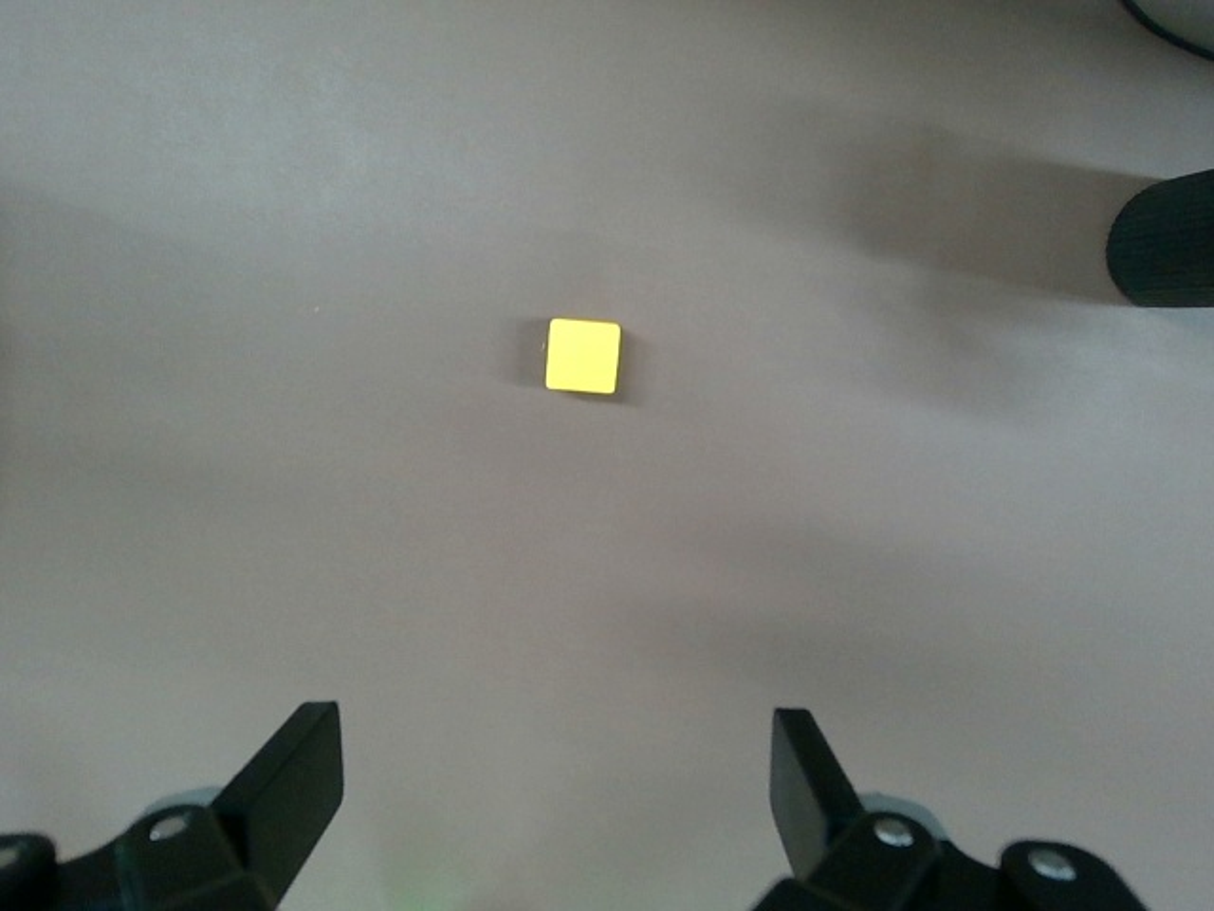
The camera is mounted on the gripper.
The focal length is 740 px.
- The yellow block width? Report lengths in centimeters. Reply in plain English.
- roughly 5.0 centimeters
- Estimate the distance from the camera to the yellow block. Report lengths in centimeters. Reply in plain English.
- Approximately 52.2 centimeters.
